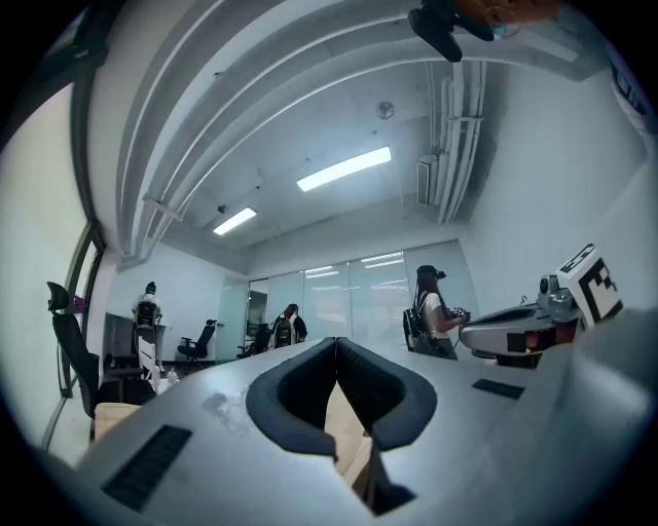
closer to viewer the point at (x=210, y=257) vs the point at (x=319, y=132): the point at (x=319, y=132)
relative depth the point at (x=375, y=176) wrt the point at (x=380, y=141): 0.55 m
more distant of the point at (x=414, y=280) / the point at (x=306, y=231): the point at (x=306, y=231)
dist the point at (x=375, y=176) to the point at (x=210, y=257): 3.90 m
the point at (x=331, y=177) camera distance: 1.70 m
the point at (x=306, y=231)–the point at (x=319, y=132) distance: 2.19 m
